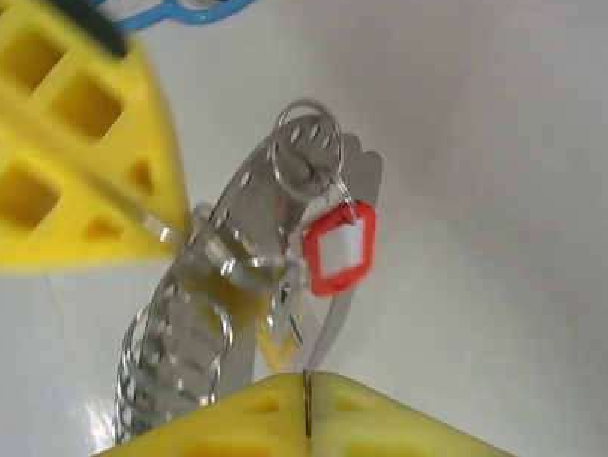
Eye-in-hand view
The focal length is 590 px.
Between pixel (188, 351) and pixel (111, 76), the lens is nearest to pixel (111, 76).
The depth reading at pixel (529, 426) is twenty-four centimetres.
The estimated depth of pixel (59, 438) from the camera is twenty-seven centimetres.
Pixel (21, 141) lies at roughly ten centimetres from the camera.
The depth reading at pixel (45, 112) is ten centimetres.
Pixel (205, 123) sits thirty-five centimetres from the camera.
